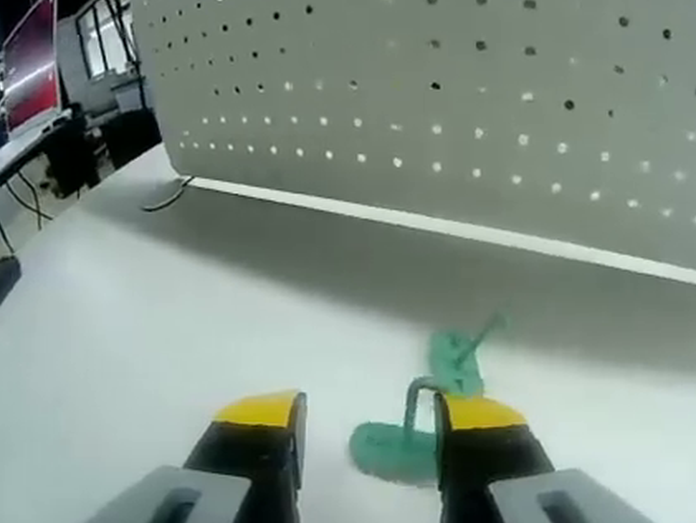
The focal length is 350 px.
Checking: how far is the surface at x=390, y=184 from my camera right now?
9.2 inches
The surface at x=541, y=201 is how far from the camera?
7.4 inches
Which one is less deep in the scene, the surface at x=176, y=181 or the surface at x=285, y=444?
the surface at x=285, y=444
